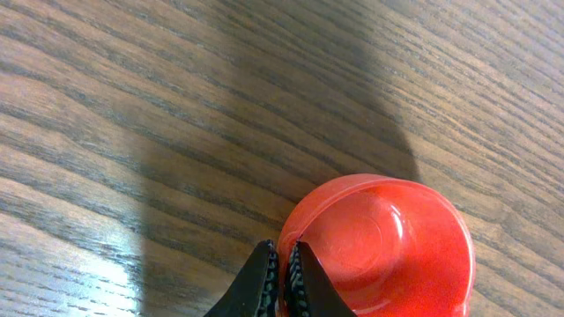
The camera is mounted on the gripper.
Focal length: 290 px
Looking through the camera, the point at [228, 137] is about 11.1 cm away.
The camera is separated from the point at [73, 298] by 9.7 cm.
In camera coordinates, the point at [515, 260] has a depth of 14.3 cm.
Relative to the camera, the point at [411, 52] sits at a depth of 13.1 cm.
The scene depth at the point at [130, 106] is 10.3 cm.
The photo places the point at [545, 78] at a depth of 15.0 cm.
The real-world distance between the point at [545, 78] and the point at [130, 106] is approximately 20.0 cm.
